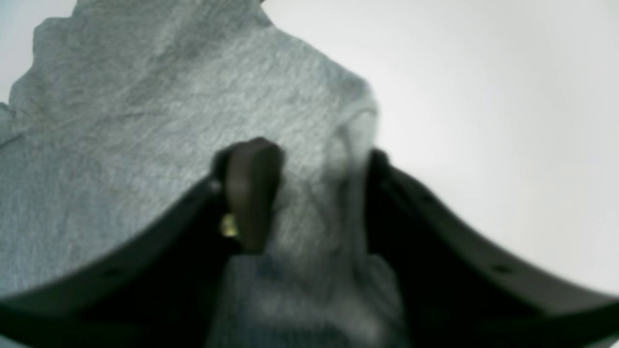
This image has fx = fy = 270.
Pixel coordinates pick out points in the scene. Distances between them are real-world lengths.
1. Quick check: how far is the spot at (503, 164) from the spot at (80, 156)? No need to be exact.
Roughly 181 mm.
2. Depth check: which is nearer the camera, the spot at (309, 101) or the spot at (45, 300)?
The spot at (45, 300).
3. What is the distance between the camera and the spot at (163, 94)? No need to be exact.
Roughly 124 mm.
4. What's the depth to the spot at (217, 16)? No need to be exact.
Roughly 125 mm.
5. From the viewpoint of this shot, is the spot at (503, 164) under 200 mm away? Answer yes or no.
Yes.
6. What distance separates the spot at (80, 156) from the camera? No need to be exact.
Roughly 120 mm.
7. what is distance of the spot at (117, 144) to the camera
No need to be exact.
Roughly 120 mm.
